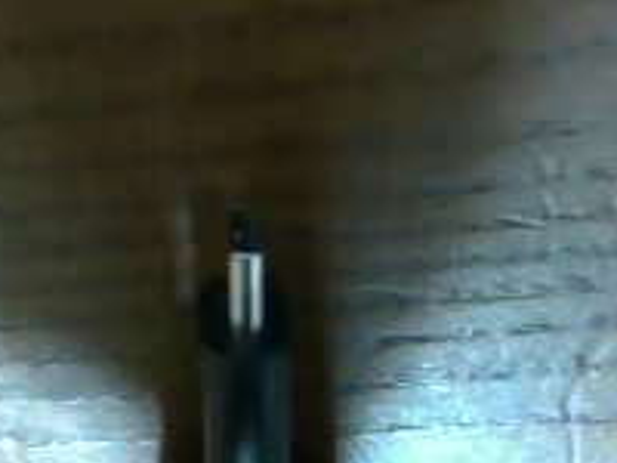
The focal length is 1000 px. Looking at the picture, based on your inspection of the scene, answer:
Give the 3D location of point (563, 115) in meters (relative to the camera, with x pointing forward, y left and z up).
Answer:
(0.071, -0.017, 0.008)

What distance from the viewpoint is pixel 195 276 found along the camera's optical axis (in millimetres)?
78

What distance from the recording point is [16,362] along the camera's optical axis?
8.4 cm

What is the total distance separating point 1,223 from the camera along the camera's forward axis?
0.075 meters

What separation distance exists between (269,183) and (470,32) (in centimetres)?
1.8

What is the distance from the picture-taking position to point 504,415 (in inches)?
3.44

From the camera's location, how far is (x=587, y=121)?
71mm

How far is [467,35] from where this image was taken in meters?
0.067

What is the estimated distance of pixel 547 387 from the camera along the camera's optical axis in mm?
86

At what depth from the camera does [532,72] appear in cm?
6.9

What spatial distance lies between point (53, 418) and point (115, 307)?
14 mm

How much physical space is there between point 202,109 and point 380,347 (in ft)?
0.085

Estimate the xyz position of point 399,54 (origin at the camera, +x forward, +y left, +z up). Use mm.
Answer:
(68, -6, 12)

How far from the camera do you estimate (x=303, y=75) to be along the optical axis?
69 mm

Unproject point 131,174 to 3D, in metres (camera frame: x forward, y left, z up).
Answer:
(0.073, 0.013, 0.004)
